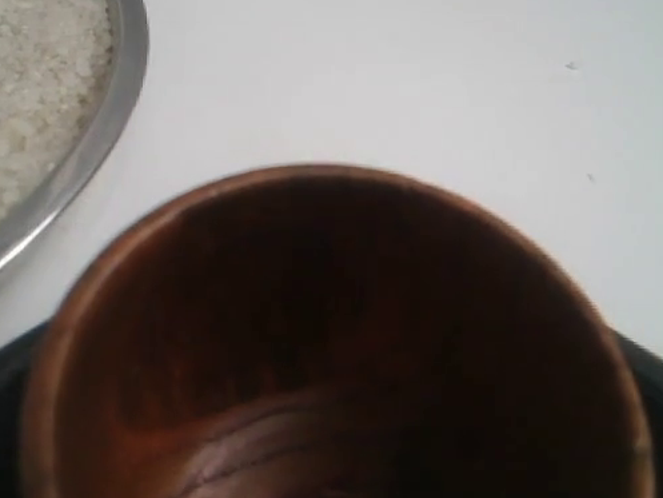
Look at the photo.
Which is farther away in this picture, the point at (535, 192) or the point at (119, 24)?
the point at (535, 192)
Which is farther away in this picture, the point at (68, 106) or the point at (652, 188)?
the point at (652, 188)
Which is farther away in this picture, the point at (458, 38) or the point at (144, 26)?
the point at (458, 38)
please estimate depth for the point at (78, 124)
16.3 cm
